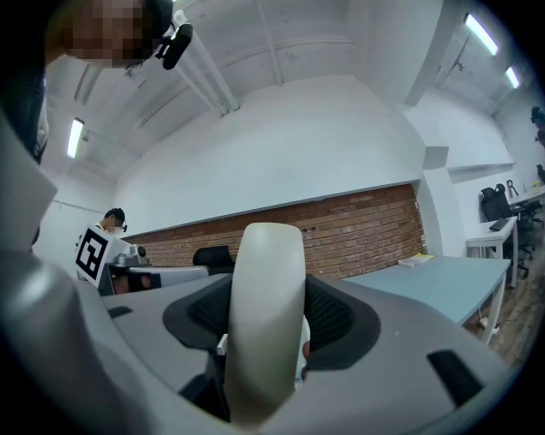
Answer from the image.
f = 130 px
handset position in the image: 266,280
